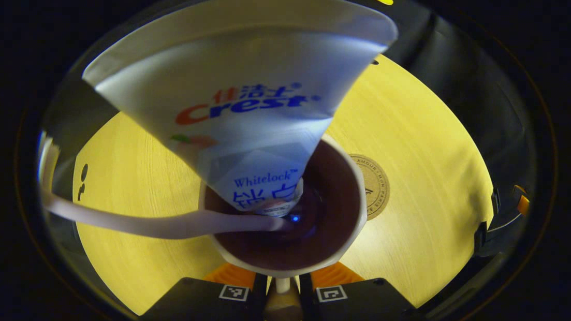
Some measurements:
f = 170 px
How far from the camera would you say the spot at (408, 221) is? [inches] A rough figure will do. approximately 6 inches
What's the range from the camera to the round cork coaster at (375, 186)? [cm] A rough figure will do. approximately 18 centimetres
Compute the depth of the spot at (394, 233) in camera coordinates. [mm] approximately 158 millimetres
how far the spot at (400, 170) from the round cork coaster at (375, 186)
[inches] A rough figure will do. approximately 2 inches
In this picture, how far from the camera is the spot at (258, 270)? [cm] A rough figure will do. approximately 6 centimetres
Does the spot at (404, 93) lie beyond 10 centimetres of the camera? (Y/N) Y
